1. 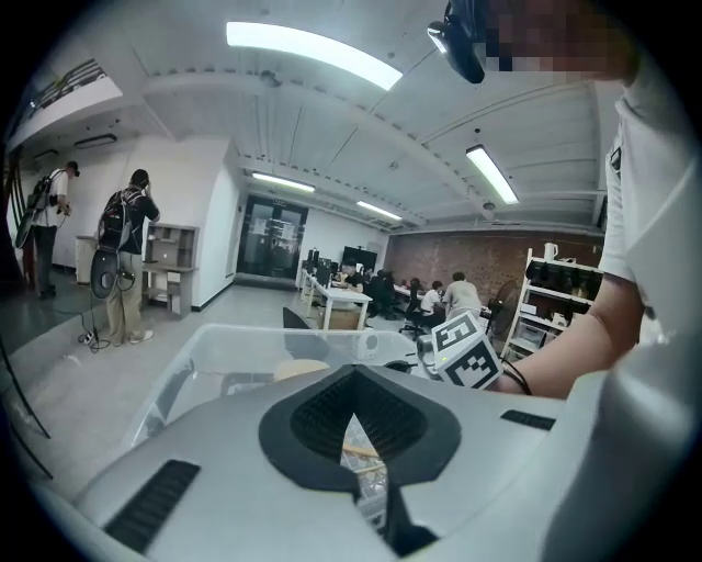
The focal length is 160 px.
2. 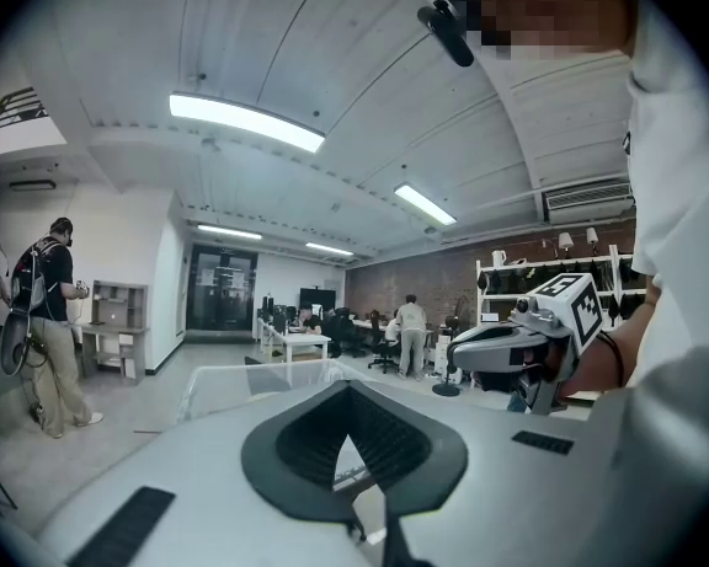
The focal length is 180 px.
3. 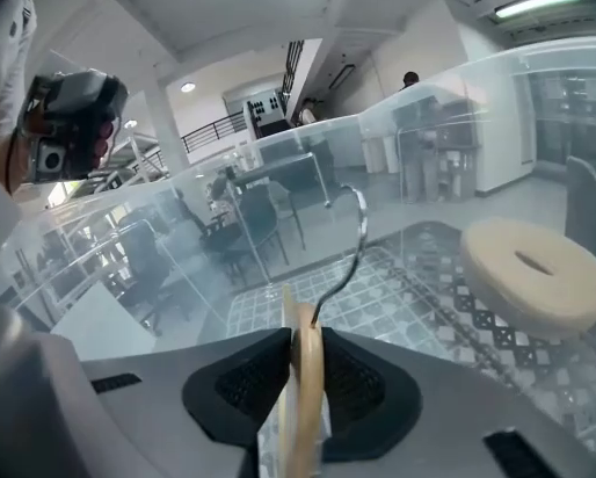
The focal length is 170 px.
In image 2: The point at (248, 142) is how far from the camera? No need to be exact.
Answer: Roughly 1.6 m.
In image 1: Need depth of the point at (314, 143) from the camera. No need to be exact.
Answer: Roughly 2.1 m.
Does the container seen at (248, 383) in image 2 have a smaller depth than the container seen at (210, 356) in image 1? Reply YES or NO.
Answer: NO.
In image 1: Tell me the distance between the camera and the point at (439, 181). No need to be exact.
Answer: Roughly 2.4 m.
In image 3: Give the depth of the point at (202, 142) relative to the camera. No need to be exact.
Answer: Roughly 6.5 m.
